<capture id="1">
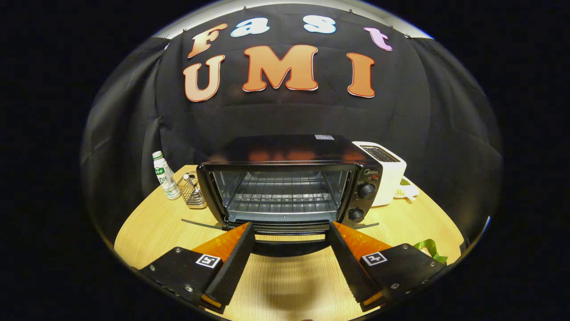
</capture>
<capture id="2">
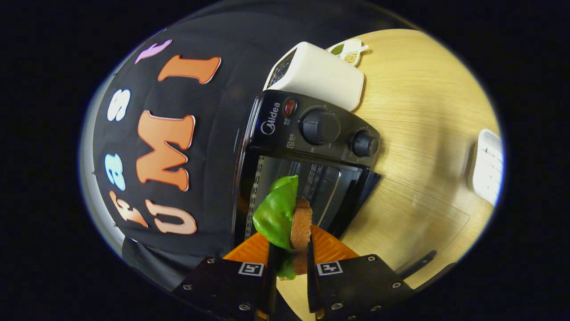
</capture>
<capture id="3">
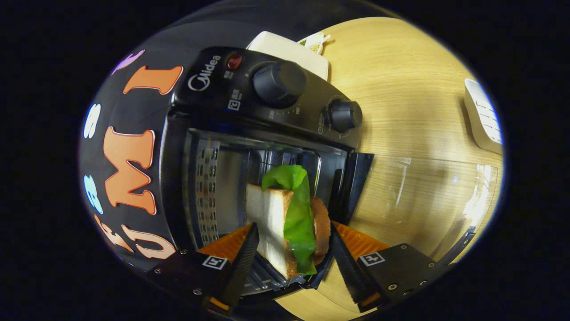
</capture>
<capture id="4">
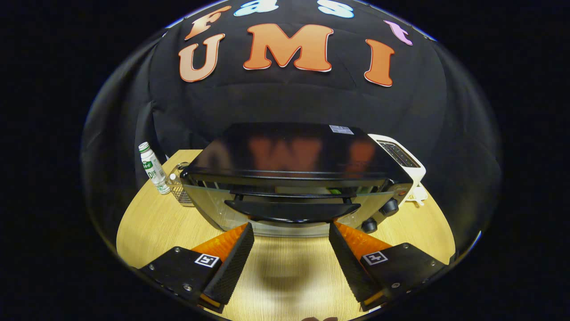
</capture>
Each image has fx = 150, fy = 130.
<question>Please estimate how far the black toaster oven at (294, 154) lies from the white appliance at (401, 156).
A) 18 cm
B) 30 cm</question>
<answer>B</answer>
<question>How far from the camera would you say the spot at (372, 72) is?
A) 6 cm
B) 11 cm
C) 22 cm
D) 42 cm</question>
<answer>D</answer>
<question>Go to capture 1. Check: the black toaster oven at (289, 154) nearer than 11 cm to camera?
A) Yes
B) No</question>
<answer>B</answer>
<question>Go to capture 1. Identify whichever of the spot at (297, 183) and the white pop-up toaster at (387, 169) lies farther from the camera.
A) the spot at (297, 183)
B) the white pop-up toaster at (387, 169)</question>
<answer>A</answer>
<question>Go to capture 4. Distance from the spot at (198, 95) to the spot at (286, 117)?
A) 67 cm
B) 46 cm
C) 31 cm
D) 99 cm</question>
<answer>B</answer>
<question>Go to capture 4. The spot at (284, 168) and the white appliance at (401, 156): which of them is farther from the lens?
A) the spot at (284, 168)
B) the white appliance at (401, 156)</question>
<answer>B</answer>
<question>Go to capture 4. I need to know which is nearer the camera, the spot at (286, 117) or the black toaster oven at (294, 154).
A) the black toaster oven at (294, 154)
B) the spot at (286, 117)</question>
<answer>A</answer>
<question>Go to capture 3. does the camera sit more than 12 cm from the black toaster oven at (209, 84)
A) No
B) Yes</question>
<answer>A</answer>
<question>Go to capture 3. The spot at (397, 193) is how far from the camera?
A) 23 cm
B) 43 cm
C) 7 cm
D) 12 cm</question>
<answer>D</answer>
